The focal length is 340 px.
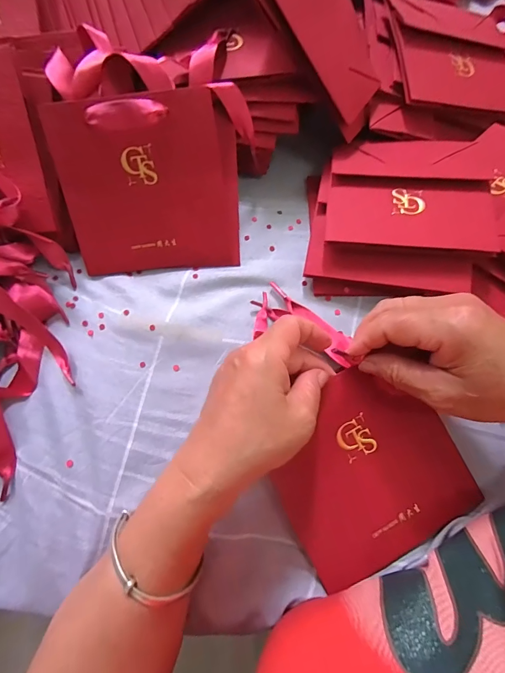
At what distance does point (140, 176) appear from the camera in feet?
0.984

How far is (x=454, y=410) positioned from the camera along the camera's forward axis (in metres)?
0.207

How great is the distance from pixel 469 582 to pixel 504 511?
0.185 feet

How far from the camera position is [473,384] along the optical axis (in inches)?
7.58

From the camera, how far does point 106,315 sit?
12.56 inches

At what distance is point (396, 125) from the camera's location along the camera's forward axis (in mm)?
343

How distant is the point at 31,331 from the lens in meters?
0.303

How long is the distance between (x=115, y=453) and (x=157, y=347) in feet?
0.305

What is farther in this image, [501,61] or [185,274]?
[501,61]

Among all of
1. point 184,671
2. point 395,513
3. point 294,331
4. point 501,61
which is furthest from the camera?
point 184,671

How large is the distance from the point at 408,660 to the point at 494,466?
0.517 ft

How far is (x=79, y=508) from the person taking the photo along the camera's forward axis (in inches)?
10.38

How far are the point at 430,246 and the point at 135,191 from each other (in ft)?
0.850

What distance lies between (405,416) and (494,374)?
0.292 feet

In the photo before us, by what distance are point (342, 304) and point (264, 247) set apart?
0.096 metres

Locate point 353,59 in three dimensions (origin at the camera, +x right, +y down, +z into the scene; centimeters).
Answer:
(9.5, -26.2, 32.3)

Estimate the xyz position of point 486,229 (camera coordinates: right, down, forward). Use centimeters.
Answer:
(19.5, -8.9, 28.4)

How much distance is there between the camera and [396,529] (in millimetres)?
253

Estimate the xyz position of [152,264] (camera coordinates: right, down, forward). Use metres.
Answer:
(-0.096, -0.070, 0.329)

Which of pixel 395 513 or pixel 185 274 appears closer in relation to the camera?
pixel 395 513

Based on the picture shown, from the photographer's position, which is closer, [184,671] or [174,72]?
[174,72]

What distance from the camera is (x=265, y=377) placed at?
0.198 meters

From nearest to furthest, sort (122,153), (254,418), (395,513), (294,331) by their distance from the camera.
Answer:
1. (254,418)
2. (294,331)
3. (395,513)
4. (122,153)
